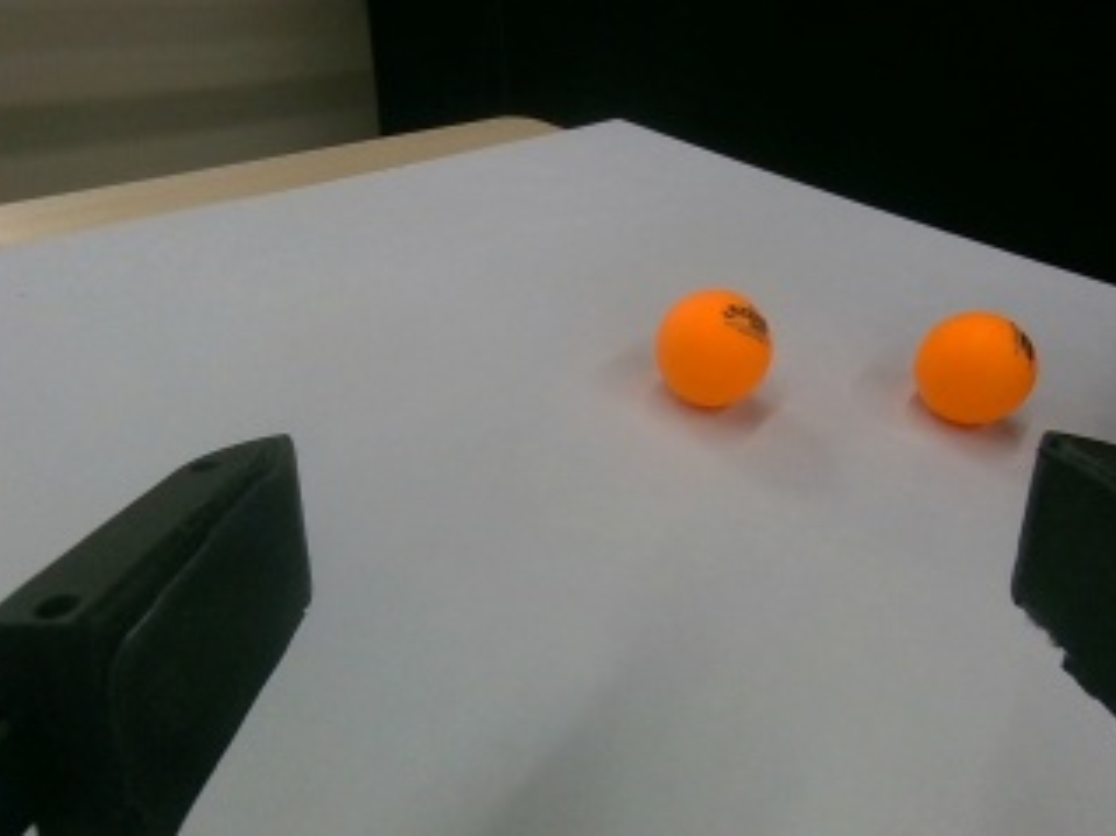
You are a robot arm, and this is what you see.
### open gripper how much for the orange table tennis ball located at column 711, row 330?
4 centimetres

